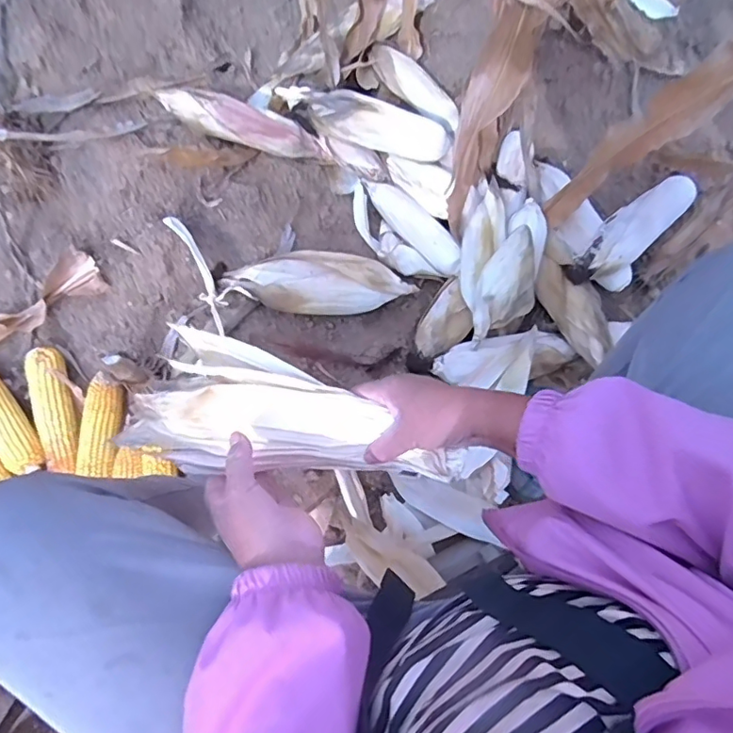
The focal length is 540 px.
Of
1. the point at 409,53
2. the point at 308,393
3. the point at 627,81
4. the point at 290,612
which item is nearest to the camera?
the point at 290,612

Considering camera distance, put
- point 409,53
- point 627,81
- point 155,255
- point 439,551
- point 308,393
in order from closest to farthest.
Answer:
point 308,393, point 439,551, point 155,255, point 627,81, point 409,53

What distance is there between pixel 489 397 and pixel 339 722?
24.1cm

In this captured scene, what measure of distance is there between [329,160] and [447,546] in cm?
71.8

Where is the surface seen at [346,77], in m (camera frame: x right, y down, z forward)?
(-0.040, -0.571, 1.074)

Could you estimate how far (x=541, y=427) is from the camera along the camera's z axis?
1.281ft

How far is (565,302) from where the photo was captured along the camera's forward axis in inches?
33.93

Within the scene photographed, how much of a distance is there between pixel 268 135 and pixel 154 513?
0.74 m

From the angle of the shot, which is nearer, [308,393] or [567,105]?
[308,393]

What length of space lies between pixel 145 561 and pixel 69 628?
0.06m

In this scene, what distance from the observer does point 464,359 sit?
33.30 inches

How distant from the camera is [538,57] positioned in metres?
1.01

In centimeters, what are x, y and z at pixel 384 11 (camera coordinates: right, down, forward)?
(3.6, -68.6, 104.9)

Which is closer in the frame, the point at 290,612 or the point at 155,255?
the point at 290,612

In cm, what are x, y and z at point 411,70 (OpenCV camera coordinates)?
(8.6, -56.7, 103.9)

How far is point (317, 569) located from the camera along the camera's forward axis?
0.38 m

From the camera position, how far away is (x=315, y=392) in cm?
47.9

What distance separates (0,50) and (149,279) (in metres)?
0.59

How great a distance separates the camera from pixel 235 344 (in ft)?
1.62

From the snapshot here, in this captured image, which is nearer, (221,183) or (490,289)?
(490,289)

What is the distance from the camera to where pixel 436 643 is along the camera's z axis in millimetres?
344

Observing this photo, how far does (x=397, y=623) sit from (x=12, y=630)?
0.27 metres

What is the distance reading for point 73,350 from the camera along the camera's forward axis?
923 millimetres
